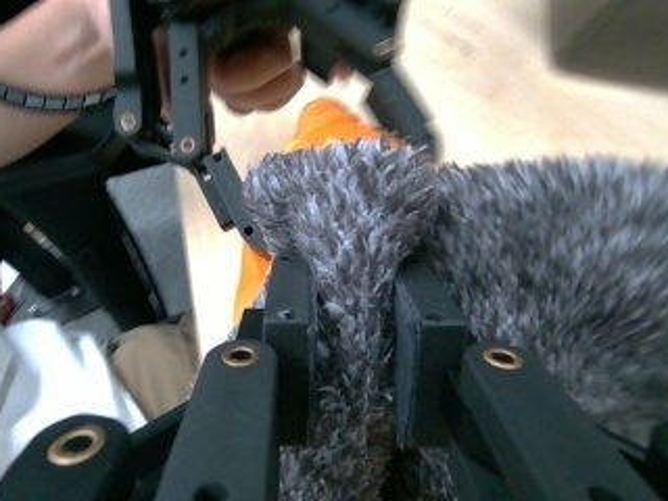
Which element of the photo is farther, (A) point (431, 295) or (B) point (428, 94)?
(B) point (428, 94)

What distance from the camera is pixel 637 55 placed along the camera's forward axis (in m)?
0.312

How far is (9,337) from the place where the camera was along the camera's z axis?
337mm

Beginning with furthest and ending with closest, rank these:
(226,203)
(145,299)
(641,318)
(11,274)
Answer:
1. (11,274)
2. (145,299)
3. (226,203)
4. (641,318)

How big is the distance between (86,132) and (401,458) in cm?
36.1

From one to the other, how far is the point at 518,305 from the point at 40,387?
33.7 centimetres

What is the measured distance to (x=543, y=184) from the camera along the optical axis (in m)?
0.093

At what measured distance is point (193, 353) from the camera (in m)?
0.354

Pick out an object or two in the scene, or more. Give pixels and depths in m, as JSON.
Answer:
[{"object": "grey furry cloth", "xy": [587, 272], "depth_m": 0.090}]

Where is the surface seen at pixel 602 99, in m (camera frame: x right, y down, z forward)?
(0.169, -0.096, 0.298)

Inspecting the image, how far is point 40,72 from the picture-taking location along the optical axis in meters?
0.279

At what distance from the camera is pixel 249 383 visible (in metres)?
0.060

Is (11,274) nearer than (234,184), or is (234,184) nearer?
(234,184)

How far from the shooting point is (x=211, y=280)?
28.4cm

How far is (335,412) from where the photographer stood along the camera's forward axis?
0.081 m

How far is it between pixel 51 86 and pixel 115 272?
24.2 cm

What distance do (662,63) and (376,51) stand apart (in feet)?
0.812

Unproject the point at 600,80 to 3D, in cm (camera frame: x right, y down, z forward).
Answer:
(17.4, -11.2, 31.0)
